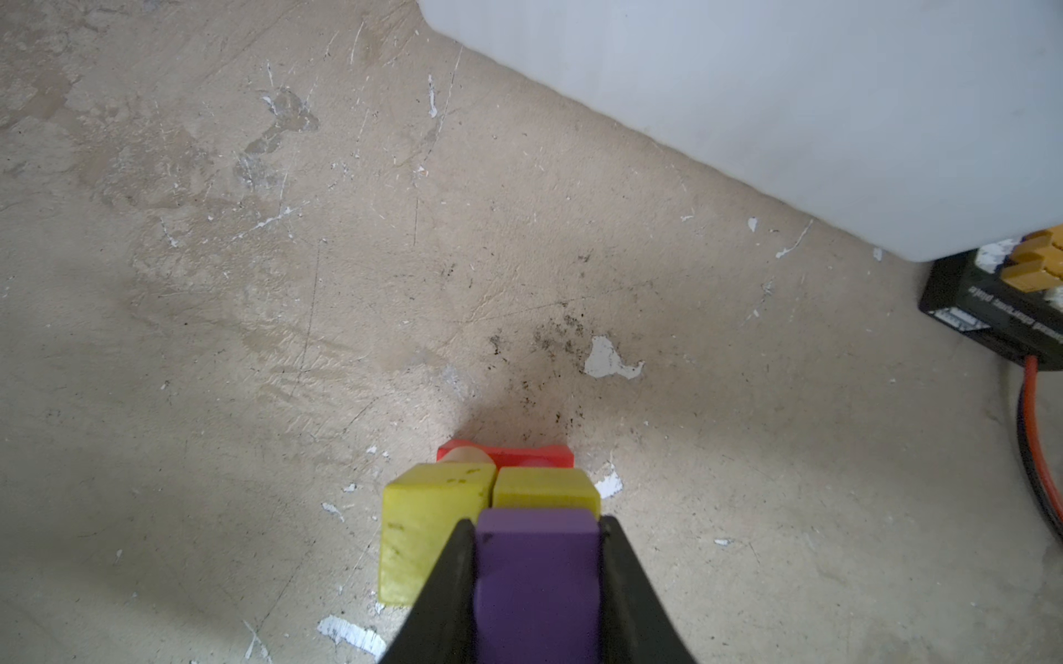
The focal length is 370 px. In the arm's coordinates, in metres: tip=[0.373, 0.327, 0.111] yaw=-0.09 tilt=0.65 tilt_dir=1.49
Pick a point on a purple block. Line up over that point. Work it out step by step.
Purple block: pixel (537, 596)
Spot straight below the gripper: (526, 542)
Offset right in the picture ≈ 0.003 m
Offset up in the picture ≈ -0.006 m
Picture right, in the arm's axes = (cos(yaw), sin(yaw)) = (cos(-0.09), sin(-0.09)) = (0.996, -0.090)
Picture up, in the arm's axes = (-sin(yaw), cos(yaw)) = (0.090, 0.996)
Move = offset right · picture right + offset up · picture up = 0.003 · (0.996, -0.090) + (-0.006) · (0.090, 0.996) = (0.002, -0.006) m
Goal = tip + move = (0.373, 0.327) + (0.002, -0.006) = (0.375, 0.321) m
Length of the move = √(0.002² + (-0.006)²) = 0.006 m
Lined up already (within 0.02 m)? 0.006 < 0.02, so yes
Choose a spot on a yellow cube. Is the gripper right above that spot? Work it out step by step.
Yellow cube: pixel (526, 487)
Spot straight below the gripper: (526, 542)
Offset right in the picture ≈ 0.000 m
Offset up in the picture ≈ 0.010 m
Picture right, in the arm's axes = (cos(yaw), sin(yaw)) = (cos(-0.09), sin(-0.09)) = (0.996, -0.090)
Picture up, in the arm's axes = (-sin(yaw), cos(yaw)) = (0.090, 0.996)
Move = offset right · picture right + offset up · picture up = 0.000 · (0.996, -0.090) + 0.010 · (0.090, 0.996) = (0.001, 0.010) m
Goal = tip + move = (0.373, 0.327) + (0.001, 0.010) = (0.374, 0.337) m
Length of the move = √(0.001² + 0.010²) = 0.010 m
Lined up (within 0.02 m)? 0.010 < 0.02, so yes
